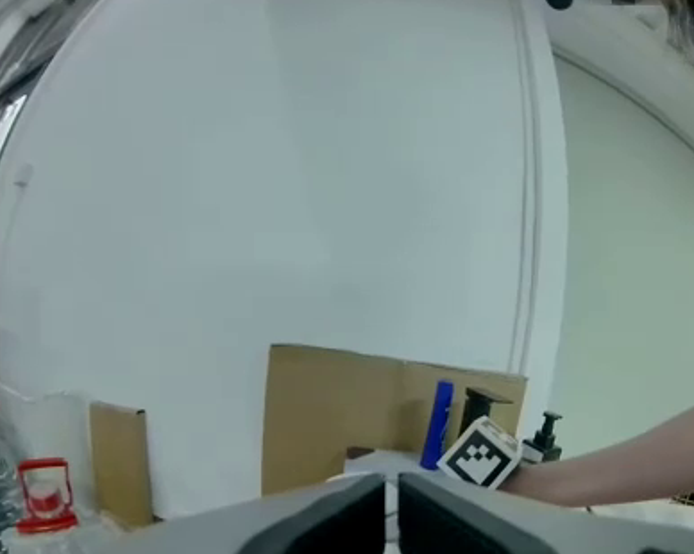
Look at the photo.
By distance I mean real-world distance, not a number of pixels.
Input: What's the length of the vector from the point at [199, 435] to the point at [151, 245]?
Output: 0.500 meters
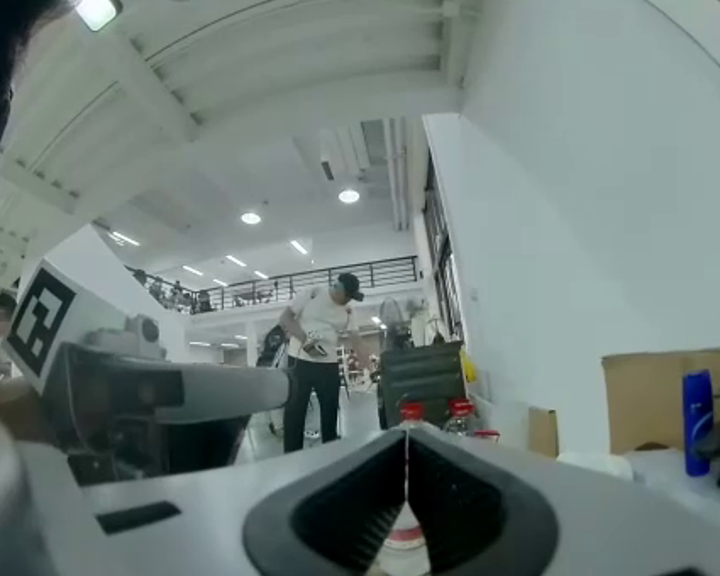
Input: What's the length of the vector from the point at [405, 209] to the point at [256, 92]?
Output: 5.096 meters
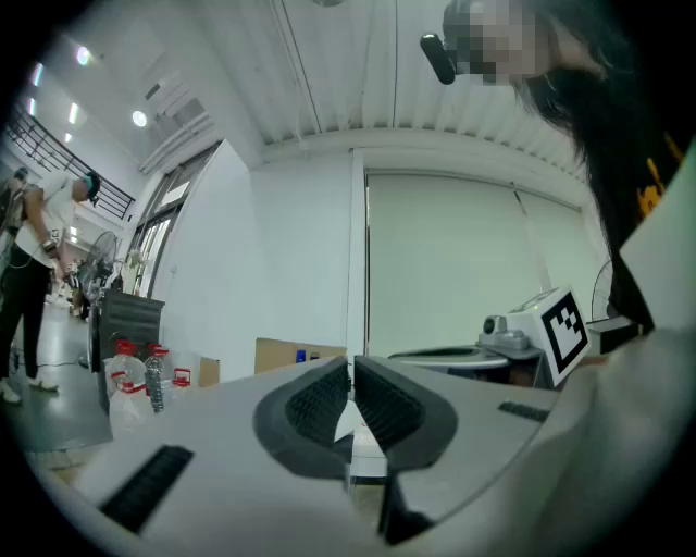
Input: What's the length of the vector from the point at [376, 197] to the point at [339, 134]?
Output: 0.760 meters
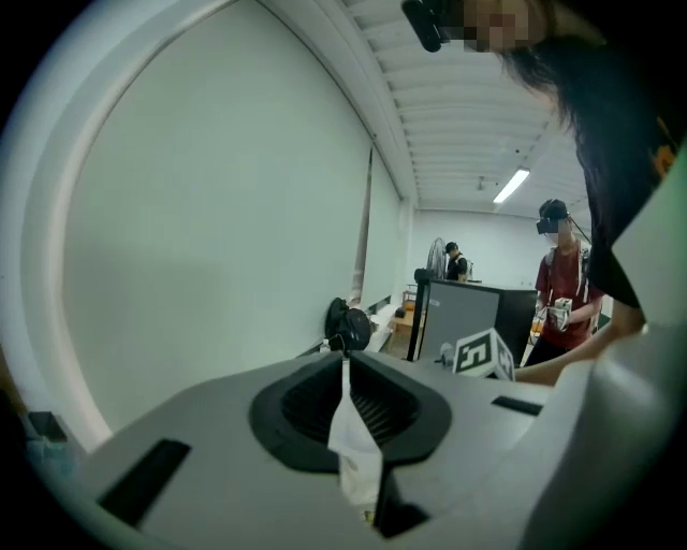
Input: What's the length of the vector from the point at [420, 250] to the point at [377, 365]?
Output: 3.987 meters
